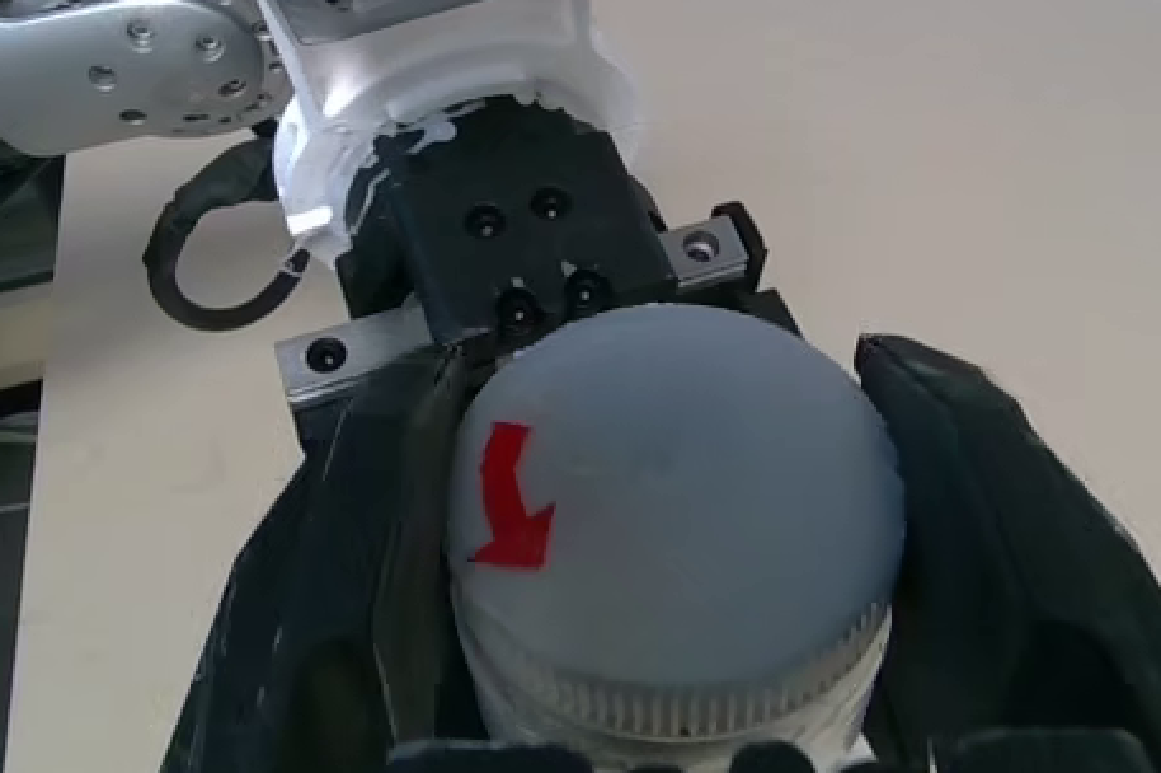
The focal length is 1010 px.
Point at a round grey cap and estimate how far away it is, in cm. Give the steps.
Pixel: (671, 474)
Edges: (448, 536), (900, 557)
Size in the image = √((900 - 448)² + (557 - 536)²) = 452 px
Physical size ≈ 4.6 cm
Distance = focal length · physical size / size in the image = 1010 · 4.6 / 452 = 10.3 cm
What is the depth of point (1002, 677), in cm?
8.1
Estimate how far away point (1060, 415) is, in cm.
37.8
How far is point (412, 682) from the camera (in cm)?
8.6
